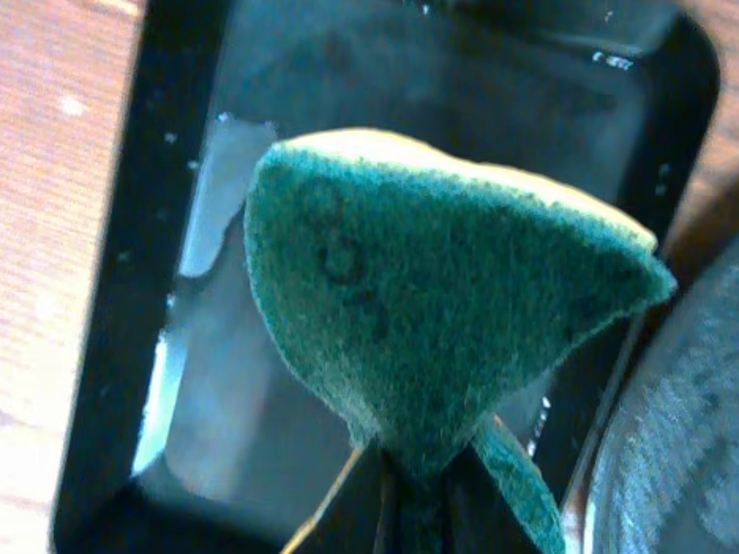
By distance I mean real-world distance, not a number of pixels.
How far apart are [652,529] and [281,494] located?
0.540 ft

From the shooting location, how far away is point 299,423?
0.233m

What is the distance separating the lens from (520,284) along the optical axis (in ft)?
0.245

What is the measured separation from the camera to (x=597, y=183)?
19.4 centimetres

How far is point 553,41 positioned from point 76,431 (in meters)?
0.235

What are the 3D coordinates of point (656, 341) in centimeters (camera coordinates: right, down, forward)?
(11.3, 2.6, 19.1)

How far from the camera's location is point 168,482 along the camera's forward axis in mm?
250

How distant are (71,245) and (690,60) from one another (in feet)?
0.844

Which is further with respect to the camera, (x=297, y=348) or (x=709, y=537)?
(x=709, y=537)

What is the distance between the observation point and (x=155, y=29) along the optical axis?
182 mm

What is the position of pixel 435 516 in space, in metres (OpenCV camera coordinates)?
(0.011, 0.038, 0.081)

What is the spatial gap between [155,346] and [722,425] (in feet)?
0.800

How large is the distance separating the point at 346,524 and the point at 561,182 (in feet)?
0.559

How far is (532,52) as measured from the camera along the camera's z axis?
19.2 centimetres

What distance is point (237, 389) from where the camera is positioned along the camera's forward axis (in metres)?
0.236

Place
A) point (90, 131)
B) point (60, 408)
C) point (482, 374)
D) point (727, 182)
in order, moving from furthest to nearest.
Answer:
point (60, 408) > point (90, 131) > point (727, 182) > point (482, 374)

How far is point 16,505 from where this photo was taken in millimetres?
268

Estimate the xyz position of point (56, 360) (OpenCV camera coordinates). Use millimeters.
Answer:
(-145, 39, 252)

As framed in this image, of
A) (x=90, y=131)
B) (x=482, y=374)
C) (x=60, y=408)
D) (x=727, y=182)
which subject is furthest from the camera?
(x=60, y=408)

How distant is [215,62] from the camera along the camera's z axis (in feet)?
0.701

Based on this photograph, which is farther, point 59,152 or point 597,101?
point 59,152

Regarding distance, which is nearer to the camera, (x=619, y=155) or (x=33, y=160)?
(x=619, y=155)
